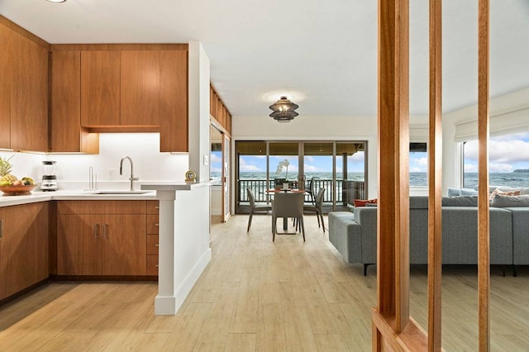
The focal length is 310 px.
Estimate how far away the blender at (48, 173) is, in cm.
350.8
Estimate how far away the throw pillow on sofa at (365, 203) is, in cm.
423.8
